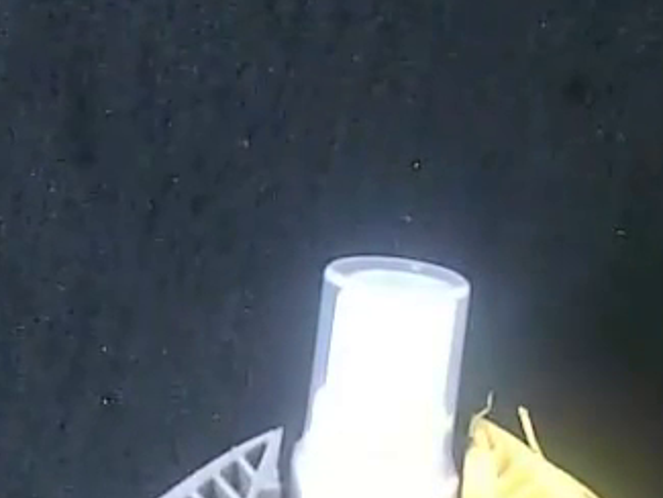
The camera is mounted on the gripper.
In camera coordinates, the surface at x=566, y=7 has a depth of 224 millimetres.
Measured point to point, the surface at x=441, y=321 and the surface at x=566, y=7 are 135 millimetres apart.
Measured in 3D, the distance from the surface at x=406, y=74 to the surface at x=494, y=333 is 66 millimetres.
